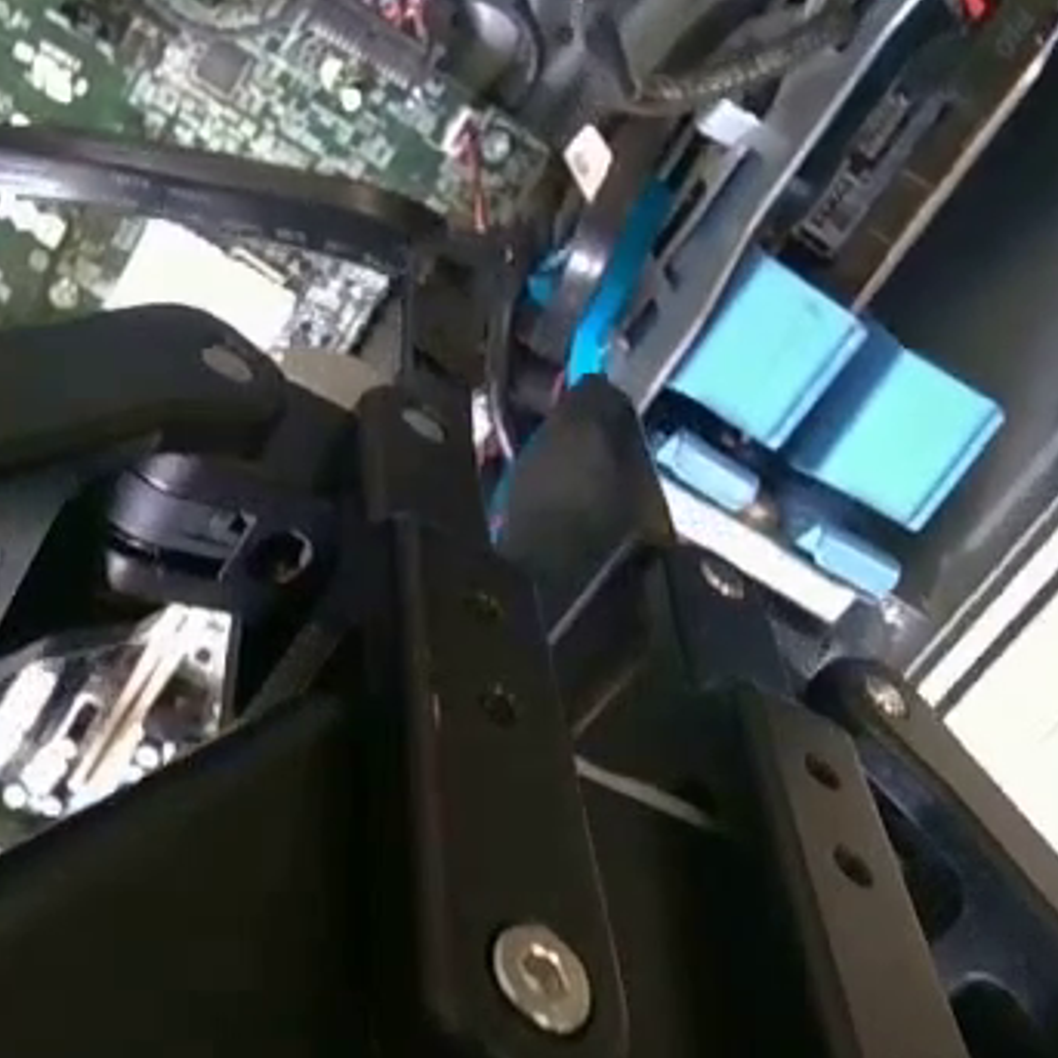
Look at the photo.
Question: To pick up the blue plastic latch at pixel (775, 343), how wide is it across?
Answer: 22 millimeters

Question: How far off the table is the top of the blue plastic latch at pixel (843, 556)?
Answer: 152 millimeters

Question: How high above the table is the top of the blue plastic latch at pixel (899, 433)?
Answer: 147 millimeters

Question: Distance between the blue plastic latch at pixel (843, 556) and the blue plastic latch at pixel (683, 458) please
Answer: 33 millimeters

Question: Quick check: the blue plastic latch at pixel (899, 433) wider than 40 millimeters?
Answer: No

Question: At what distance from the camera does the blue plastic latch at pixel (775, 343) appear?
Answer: 201 millimeters

